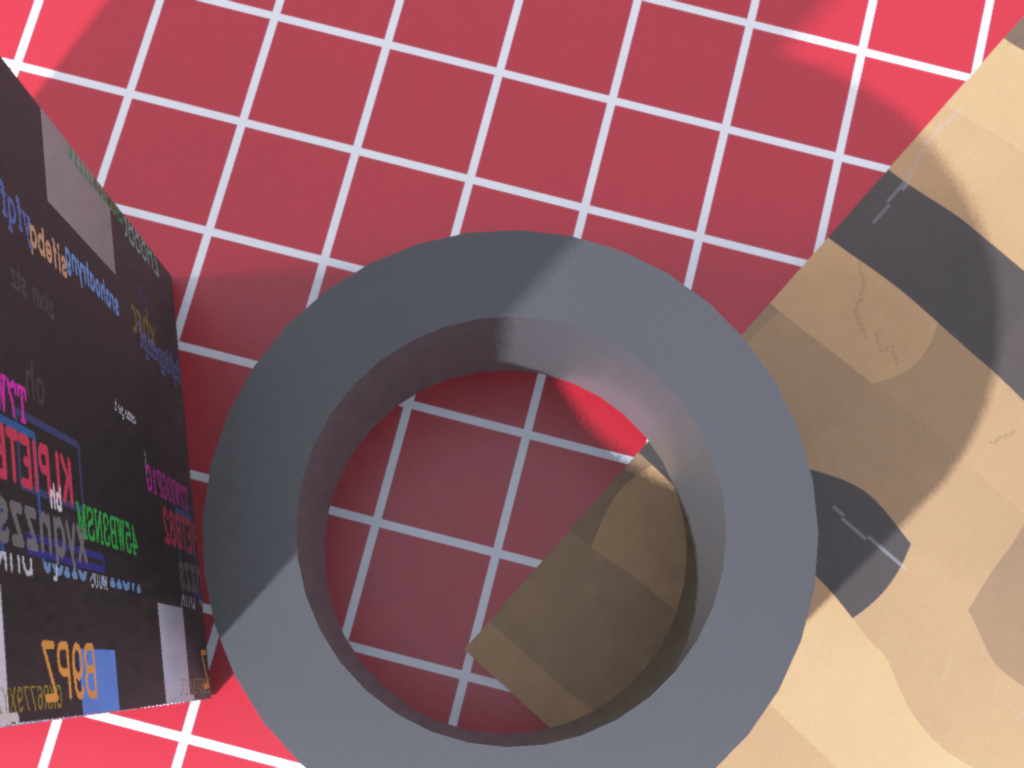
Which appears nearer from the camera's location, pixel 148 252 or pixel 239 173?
pixel 148 252

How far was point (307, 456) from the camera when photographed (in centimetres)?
25.4

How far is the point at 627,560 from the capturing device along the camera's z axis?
0.30 meters

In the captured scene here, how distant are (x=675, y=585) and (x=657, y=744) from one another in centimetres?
5.7

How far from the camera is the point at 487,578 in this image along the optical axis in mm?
299

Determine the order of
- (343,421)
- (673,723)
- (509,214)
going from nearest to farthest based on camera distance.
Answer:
(673,723)
(343,421)
(509,214)

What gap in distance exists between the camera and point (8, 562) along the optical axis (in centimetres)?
17.2

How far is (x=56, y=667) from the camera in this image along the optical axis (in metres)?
0.19

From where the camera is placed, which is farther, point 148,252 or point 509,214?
point 509,214

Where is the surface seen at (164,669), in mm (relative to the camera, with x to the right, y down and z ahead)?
(-61, 50, 251)

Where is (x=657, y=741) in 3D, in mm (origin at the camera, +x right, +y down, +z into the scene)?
(25, 62, 246)

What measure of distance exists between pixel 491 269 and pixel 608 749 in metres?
0.09

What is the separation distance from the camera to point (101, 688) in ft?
0.68

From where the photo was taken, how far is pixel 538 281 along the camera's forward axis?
26.1 centimetres

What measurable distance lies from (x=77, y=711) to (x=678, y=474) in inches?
5.46

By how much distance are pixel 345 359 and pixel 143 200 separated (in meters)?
0.08

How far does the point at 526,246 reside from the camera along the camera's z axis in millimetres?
262

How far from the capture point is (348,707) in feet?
0.81

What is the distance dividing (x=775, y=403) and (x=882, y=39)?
0.11 m

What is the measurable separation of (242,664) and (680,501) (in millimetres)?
101

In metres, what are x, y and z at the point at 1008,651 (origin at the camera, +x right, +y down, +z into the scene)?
(0.104, 0.056, 0.298)

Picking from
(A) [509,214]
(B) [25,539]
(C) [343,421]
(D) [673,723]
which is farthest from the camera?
(A) [509,214]
